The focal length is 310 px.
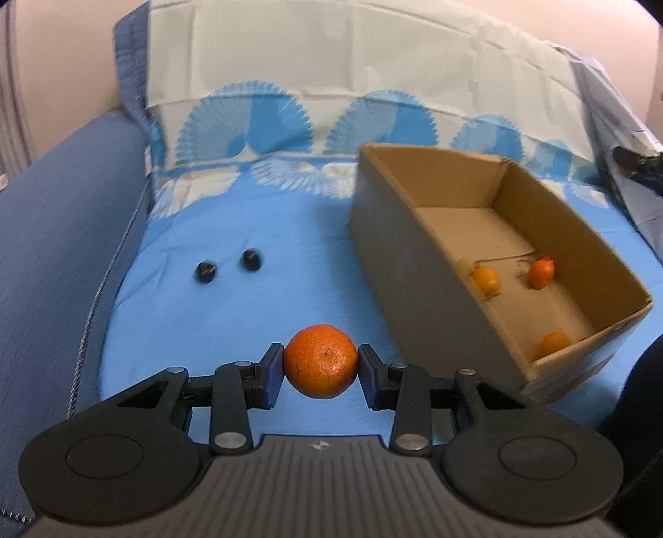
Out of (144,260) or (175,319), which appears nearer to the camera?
(175,319)

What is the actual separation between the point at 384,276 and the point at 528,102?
2.439ft

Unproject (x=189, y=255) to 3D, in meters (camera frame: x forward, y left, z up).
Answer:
(0.392, 0.182, 0.029)

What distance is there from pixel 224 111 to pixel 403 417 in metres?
0.586

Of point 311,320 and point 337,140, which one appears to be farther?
point 337,140

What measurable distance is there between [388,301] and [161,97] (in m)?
0.534

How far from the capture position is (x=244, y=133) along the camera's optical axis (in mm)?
535

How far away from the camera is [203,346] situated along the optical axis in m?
0.295

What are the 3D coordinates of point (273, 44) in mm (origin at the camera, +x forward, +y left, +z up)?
(454, 94, 437)

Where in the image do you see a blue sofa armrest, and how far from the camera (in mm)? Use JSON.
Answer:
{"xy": [62, 232], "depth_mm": 225}

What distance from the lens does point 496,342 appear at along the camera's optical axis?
17.0 cm

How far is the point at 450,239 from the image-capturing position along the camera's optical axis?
415 millimetres

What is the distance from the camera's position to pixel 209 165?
552 millimetres

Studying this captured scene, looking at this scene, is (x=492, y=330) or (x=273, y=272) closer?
(x=492, y=330)

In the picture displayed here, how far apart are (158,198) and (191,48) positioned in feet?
0.987

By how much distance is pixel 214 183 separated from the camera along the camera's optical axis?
21.34 inches

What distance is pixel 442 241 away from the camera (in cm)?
40.9

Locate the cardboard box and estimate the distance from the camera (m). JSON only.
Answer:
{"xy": [418, 265], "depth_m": 0.262}

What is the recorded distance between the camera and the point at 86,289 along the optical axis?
0.259 metres
